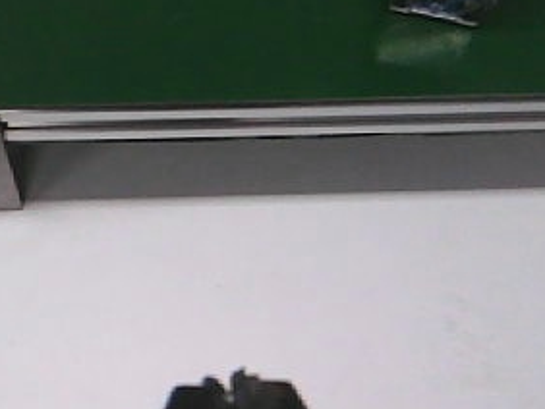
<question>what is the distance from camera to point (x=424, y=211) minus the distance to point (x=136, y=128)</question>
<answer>0.064 m</answer>
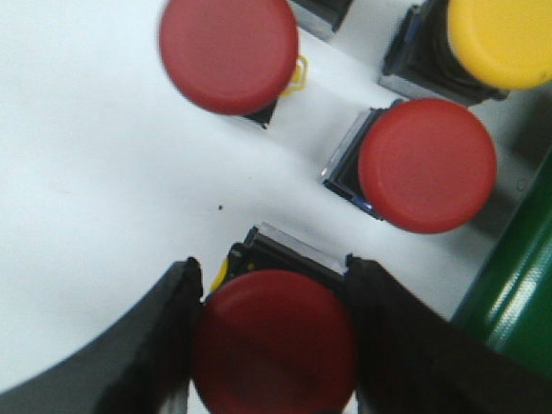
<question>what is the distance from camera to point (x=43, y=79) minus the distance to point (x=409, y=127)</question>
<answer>0.066 m</answer>
